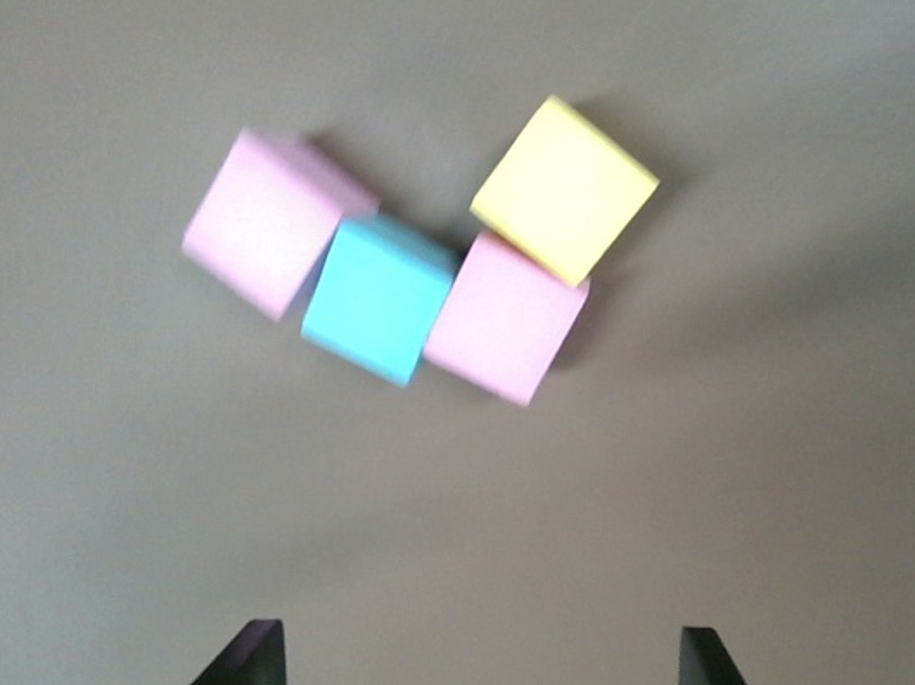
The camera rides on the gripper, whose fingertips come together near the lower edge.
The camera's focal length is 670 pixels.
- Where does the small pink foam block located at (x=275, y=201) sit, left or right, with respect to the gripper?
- left
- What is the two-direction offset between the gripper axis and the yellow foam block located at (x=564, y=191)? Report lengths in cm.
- right 2.7 cm, up 14.7 cm
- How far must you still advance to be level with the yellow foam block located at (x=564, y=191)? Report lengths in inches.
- ~6.0 in
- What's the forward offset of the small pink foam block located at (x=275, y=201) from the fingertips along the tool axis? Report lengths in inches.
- ~6.6 in
